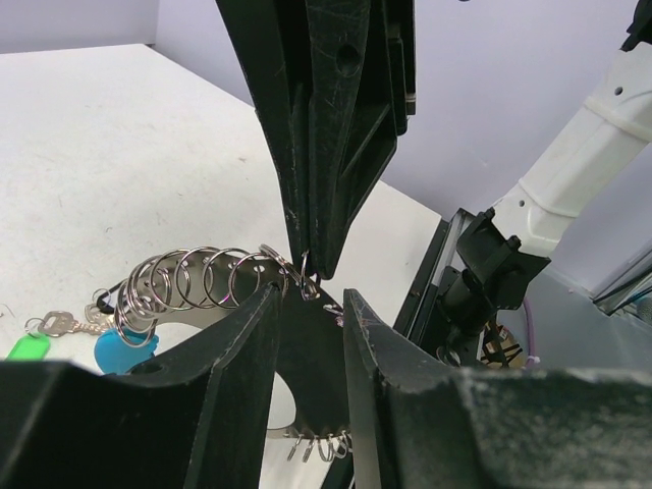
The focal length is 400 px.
Guess how far the green tag is from the lens. I need it in cm. Format: JSON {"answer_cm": 30.7}
Distance the end effector must still advance to draw level with the silver key near (57, 323)? I need it in cm. Format: JSON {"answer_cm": 7.6}
right of the claw: the silver key near (57, 323)? Format: JSON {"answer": false}
